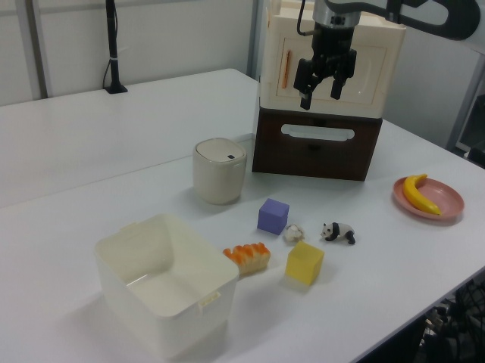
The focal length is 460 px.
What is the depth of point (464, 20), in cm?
60.2
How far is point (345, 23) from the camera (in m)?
0.838
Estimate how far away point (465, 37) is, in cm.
61.8
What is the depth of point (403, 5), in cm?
64.2
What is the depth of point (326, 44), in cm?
86.9
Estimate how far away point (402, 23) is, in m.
0.657
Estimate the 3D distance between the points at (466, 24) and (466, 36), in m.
0.020
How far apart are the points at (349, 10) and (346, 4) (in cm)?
1.0
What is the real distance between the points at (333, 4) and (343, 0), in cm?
2.2
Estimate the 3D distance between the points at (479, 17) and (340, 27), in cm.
29.5
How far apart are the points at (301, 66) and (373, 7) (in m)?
0.232
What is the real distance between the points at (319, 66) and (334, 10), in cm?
17.5
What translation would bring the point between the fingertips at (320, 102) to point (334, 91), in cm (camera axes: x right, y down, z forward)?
3.2, -2.8, 1.8
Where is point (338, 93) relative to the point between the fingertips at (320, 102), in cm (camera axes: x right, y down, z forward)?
3.9, -2.1, 1.2
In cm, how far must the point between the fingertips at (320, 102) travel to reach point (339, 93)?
4.7
